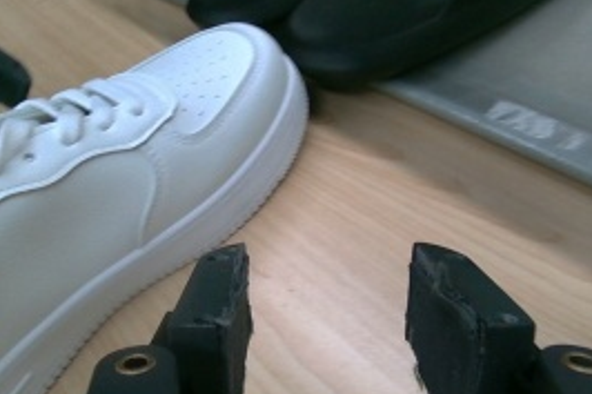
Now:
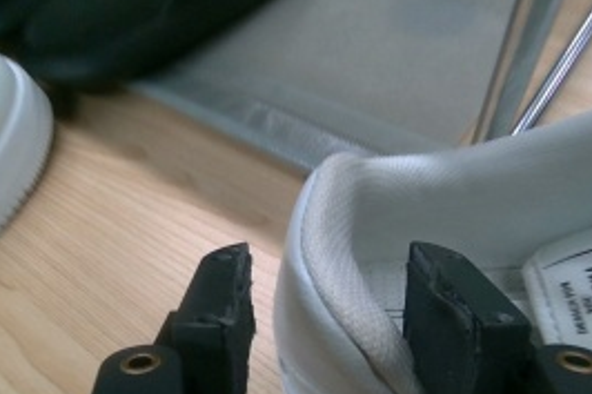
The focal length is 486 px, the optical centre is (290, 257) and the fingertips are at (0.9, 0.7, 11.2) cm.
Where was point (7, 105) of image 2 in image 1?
[282, 92]
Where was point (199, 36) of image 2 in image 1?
[467, 40]
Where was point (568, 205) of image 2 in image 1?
out of view
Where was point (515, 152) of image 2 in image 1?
out of view
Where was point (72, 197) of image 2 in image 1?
[325, 191]
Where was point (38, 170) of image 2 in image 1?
[291, 161]
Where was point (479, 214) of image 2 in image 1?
out of view
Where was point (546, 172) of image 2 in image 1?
out of view
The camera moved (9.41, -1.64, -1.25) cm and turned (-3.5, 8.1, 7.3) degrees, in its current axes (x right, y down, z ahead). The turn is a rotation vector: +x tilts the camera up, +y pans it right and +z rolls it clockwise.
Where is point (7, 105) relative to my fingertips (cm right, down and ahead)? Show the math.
Match in image 1: (282, 92)
Lens distortion: small
Without the rotation = (282, 92) rotated by (3.5, -8.1, -7.3) degrees = (188, 62)
Shift in x = 188 - 7 = 181 px
Pixels from centre = 188 - 290 = -102 px
Depth = (focal length * move right - pixels from centre * move ahead) / shift = (486 * 9.41 - (-102) * (-1.25)) / 181 = (4573.26 - 127.5) / 181 = 4445.76 / 181 = 24.6 cm
Right of the camera = (x - centre x) * depth / focal length = (7 - 290) * 24.6 / 486 = -14.3 cm
Down from the camera = (y - centre y) * depth / focal length = (105 - 257) * 24.6 / 486 = -7.7 cm
From the fingertips = (right, down, depth) - fingertips = (-14.3, -7.7, 24.6) - (0.9, 0.7, 11.2) = (-15.2, -8.4, 13.4) cm
Is that point where the fingertips would close? no
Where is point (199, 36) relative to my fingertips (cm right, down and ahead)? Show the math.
Match in image 1: (467, 40)
Lens distortion: small
Without the rotation = (467, 40) rotated by (3.5, -8.1, -7.3) degrees = (367, -4)
Shift in x = 367 - 199 = 168 px
Pixels from centre = 367 - 290 = 77 px
Depth = (focal length * move right - pixels from centre * move ahead) / shift = (486 * 9.41 - 77 * (-1.25)) / 168 = (4573.26 - (-96.25)) / 168 = 4669.51 / 168 = 27.8 cm
Right of the camera = (x - centre x) * depth / focal length = (199 - 290) * 27.8 / 486 = -5.2 cm
Down from the camera = (y - centre y) * depth / focal length = (36 - 257) * 27.8 / 486 = -12.6 cm
From the fingertips = (right, down, depth) - fingertips = (-5.2, -12.6, 27.8) - (0.9, 0.7, 11.2) = (-6.1, -13.3, 16.6) cm
Is that point where the fingertips would close? no
